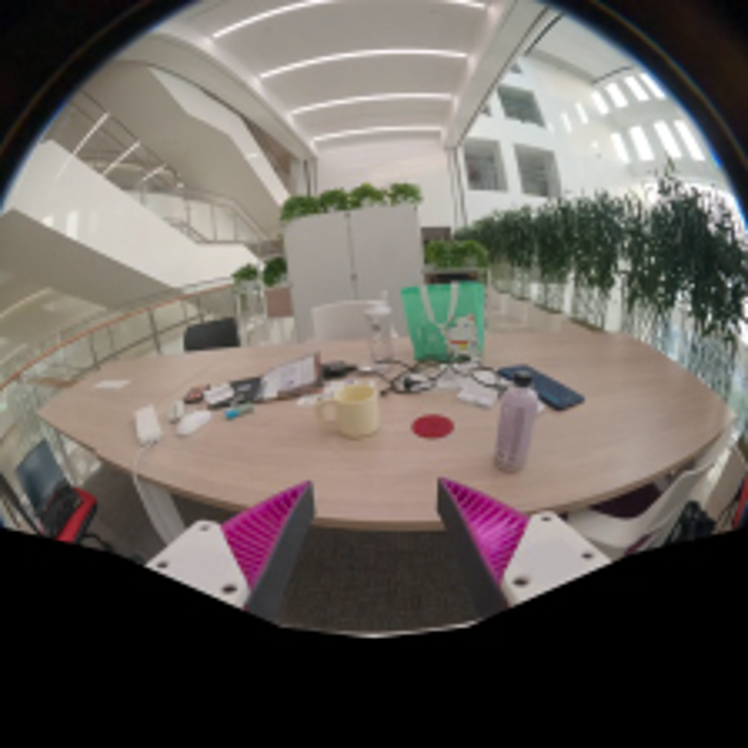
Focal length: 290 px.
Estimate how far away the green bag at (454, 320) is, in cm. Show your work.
Real span ~ 24.9 cm
Endpoints: (409, 320), (482, 320)
Apparent span = 482 - 409 = 73 px
Distance from the camera = focal length * real span / apparent span = 290 * 24.9 / 73 = 98.9 cm
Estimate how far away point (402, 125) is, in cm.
524.9
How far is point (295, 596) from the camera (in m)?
1.08
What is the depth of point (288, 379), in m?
0.92
